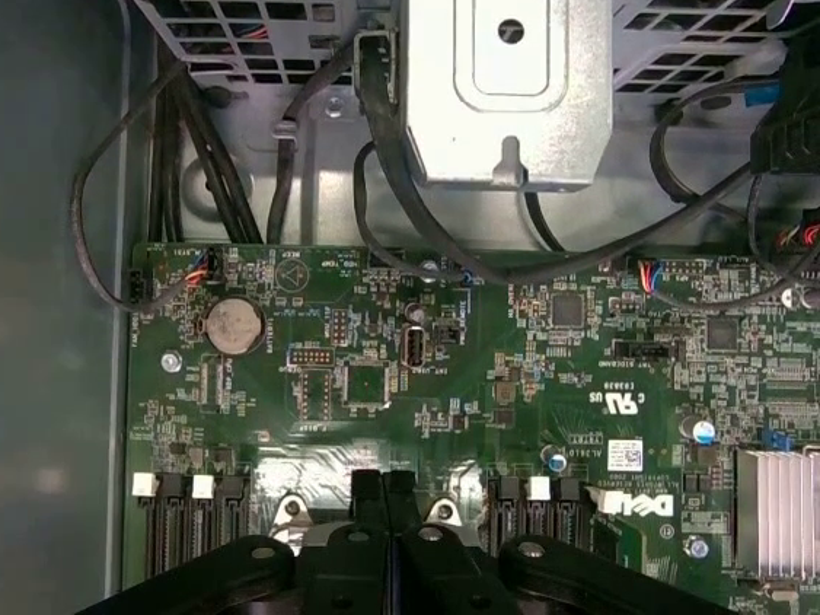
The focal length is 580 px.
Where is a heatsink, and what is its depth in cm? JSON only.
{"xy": [777, 483], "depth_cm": 20.1}
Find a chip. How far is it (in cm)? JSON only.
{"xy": [568, 302], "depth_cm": 21.4}
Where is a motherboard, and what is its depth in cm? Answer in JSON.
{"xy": [610, 421], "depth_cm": 21.2}
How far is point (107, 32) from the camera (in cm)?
19.5
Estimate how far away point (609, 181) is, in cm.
22.9
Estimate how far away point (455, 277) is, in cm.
21.3
